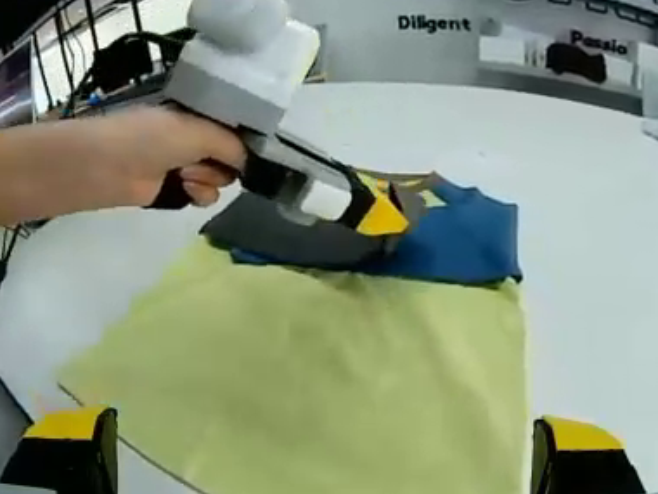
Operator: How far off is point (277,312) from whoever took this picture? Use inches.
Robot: 11.9 in.
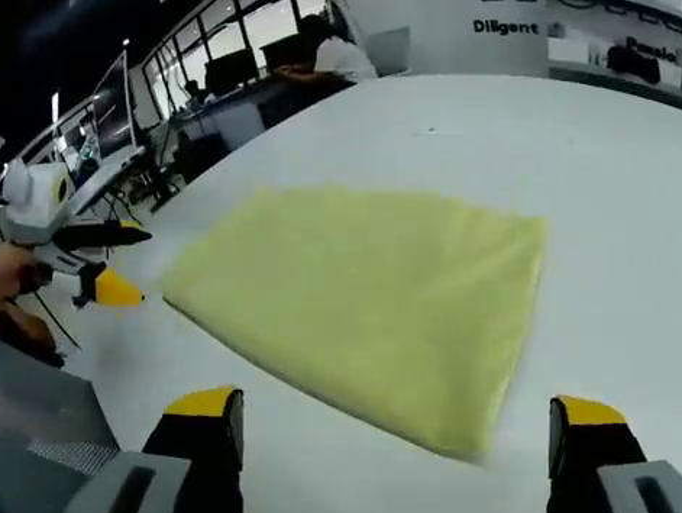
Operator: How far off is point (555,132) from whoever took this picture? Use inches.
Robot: 14.7 in.
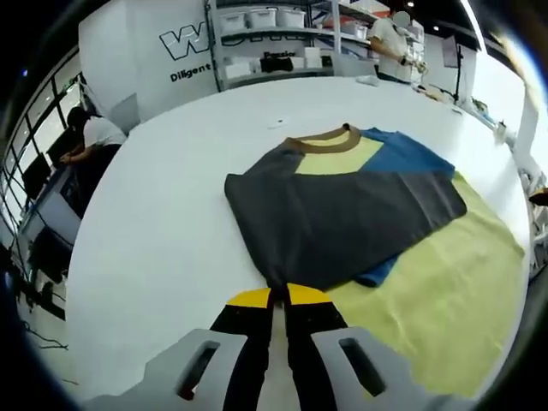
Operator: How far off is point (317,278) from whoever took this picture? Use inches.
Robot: 5.0 in.
